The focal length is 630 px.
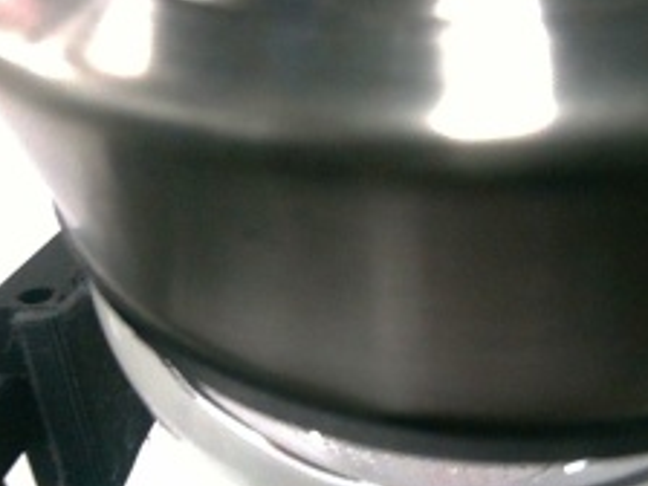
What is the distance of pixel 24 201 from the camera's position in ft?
0.844

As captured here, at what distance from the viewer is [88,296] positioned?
0.083 meters

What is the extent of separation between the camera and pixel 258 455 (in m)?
0.071

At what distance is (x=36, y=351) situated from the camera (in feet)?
0.256

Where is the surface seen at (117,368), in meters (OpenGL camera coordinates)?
(-0.028, -0.017, -0.087)

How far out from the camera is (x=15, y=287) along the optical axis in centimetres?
8.5

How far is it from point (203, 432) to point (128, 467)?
0.022 metres

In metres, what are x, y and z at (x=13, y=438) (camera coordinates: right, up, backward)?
(-0.038, -0.024, -0.081)

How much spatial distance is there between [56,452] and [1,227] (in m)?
0.191

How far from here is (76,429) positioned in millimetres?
82

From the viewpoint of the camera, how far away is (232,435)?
7.3 centimetres

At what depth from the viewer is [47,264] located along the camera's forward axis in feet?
0.296
